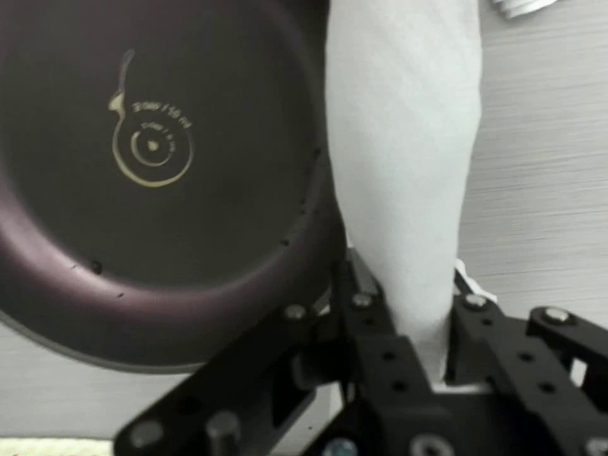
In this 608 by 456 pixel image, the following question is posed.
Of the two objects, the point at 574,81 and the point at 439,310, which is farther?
the point at 574,81

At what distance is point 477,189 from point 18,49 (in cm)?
33.4

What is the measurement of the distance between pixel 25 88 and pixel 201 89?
12.3cm

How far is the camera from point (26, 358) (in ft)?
1.39

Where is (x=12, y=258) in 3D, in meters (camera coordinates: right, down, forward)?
(-0.220, 0.023, 0.352)

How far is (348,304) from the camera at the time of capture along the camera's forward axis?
12.9 cm

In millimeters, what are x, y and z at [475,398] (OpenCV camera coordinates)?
(35, 35, 96)

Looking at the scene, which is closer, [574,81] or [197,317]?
[574,81]

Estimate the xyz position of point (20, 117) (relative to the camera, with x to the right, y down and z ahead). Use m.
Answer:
(-0.201, -0.079, 0.331)

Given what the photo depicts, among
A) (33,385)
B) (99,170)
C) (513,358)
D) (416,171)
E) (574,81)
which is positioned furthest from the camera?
(33,385)

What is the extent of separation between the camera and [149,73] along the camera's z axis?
0.32 metres

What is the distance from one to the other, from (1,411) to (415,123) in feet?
1.67

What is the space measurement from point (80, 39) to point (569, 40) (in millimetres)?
320

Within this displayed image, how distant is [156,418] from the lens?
84mm

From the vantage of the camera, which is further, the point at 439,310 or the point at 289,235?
the point at 289,235

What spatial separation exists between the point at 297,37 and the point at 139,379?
1.071ft

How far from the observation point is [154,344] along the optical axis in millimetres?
346

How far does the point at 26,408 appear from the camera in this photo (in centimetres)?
44.8

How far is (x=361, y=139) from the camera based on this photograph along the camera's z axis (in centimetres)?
12.0

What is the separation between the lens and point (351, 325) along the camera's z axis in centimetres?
11.8

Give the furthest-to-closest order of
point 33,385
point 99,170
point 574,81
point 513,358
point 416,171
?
point 33,385 → point 99,170 → point 574,81 → point 416,171 → point 513,358

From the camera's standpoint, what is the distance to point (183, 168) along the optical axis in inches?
13.38
